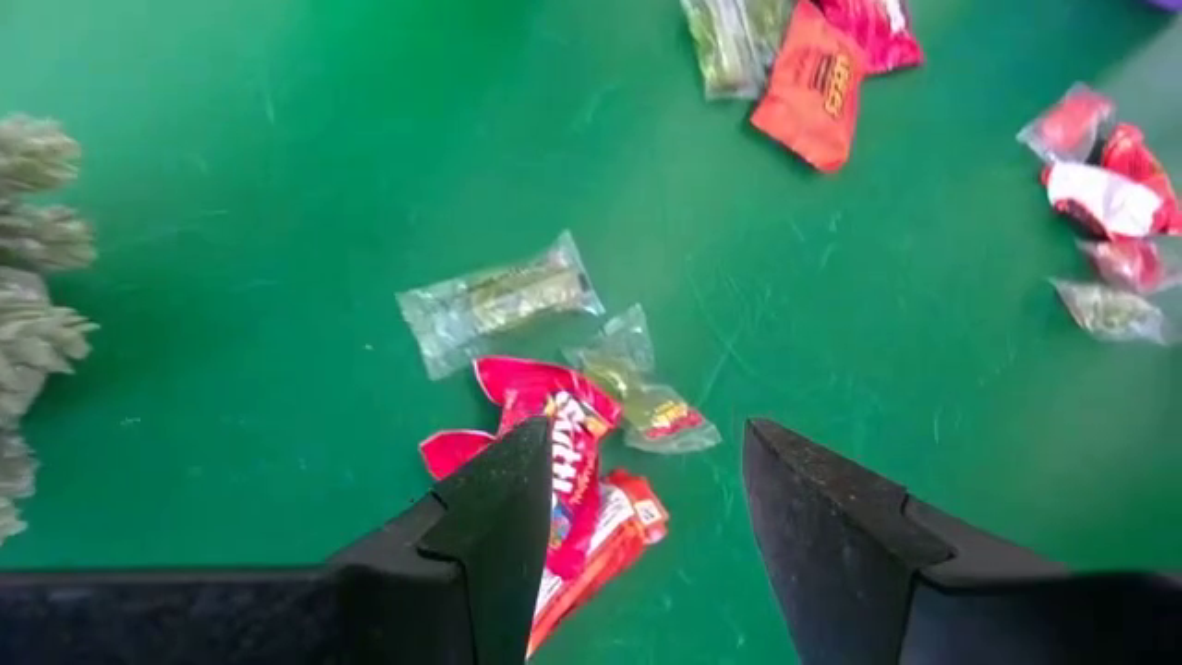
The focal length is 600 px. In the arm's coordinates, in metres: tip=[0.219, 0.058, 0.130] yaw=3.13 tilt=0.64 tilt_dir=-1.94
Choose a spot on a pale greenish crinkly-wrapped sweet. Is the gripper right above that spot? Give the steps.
Pale greenish crinkly-wrapped sweet: pixel (462, 311)
Going straight down, the gripper lands at: (534, 467)
Offset right in the picture ≈ -0.032 m
Offset up in the picture ≈ 0.062 m
Picture right, in the arm's axes = (cos(yaw), sin(yaw)) = (cos(3.13), sin(3.13)) = (-1.000, 0.012)
Picture up, in the arm's axes = (-sin(yaw), cos(yaw)) = (-0.012, -1.000)
Move = offset right × picture right + offset up × picture up = -0.032 × (-1.000, 0.012) + 0.062 × (-0.012, -1.000) = (0.031, -0.062) m
Target = tip + move = (0.219, 0.058) + (0.031, -0.062) = (0.250, -0.004) m
Distance to move = √(0.031² + (-0.062)²) = 0.069 m
Lined up (within 0.02 m)? 0.069 ≥ 0.02, so no
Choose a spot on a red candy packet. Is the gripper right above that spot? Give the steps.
Red candy packet: pixel (889, 47)
Going straight down, the gripper lands at: (534, 467)
Offset right in the picture ≈ 0.196 m
Offset up in the picture ≈ 0.235 m
Picture right, in the arm's axes = (cos(yaw), sin(yaw)) = (cos(3.13), sin(3.13)) = (-1.000, 0.012)
Picture up, in the arm's axes = (-sin(yaw), cos(yaw)) = (-0.012, -1.000)
Move = offset right × picture right + offset up × picture up = 0.196 × (-1.000, 0.012) + 0.235 × (-0.012, -1.000) = (-0.199, -0.233) m
Target = tip + move = (0.219, 0.058) + (-0.199, -0.233) = (0.020, -0.175) m
Distance to move = √((-0.199)² + (-0.233)²) = 0.306 m
Lined up (within 0.02 m)? 0.306 ≥ 0.02, so no
